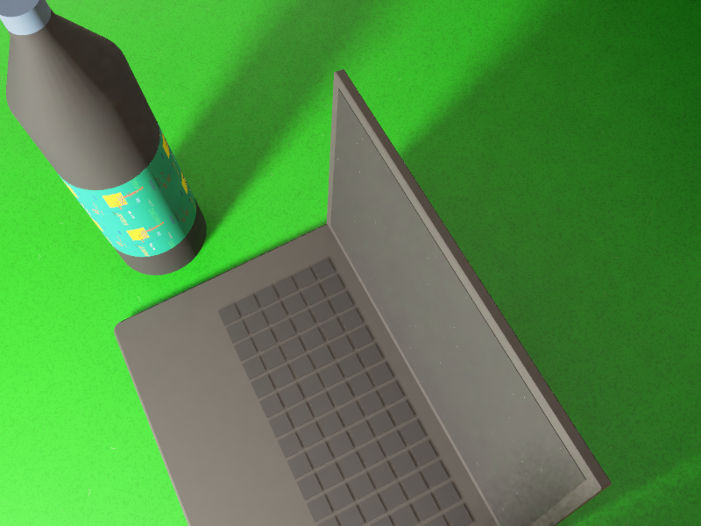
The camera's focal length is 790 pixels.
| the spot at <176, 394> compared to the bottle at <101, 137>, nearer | bottle at <101, 137> |
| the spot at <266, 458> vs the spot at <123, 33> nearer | spot at <266, 458> |
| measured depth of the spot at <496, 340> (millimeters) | 482 |
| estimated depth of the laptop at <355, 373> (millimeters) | 678 |
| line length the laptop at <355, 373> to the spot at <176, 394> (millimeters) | 156 |
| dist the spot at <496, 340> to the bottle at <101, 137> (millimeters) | 308 |
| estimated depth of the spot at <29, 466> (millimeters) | 676 |
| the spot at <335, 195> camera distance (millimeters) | 683 |
